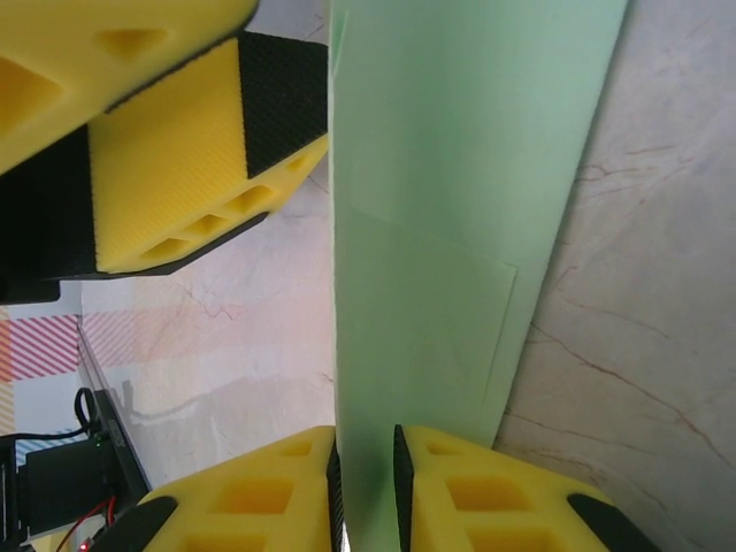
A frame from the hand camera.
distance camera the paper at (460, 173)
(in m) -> 0.078 metres.
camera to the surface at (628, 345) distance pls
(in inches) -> 2.6 inches.
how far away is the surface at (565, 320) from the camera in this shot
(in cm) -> 7.4 centimetres.
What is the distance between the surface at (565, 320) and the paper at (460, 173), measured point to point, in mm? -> 30 millimetres.
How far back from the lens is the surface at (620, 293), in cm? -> 6.7 centimetres.
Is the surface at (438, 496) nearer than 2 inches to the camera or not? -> Nope.
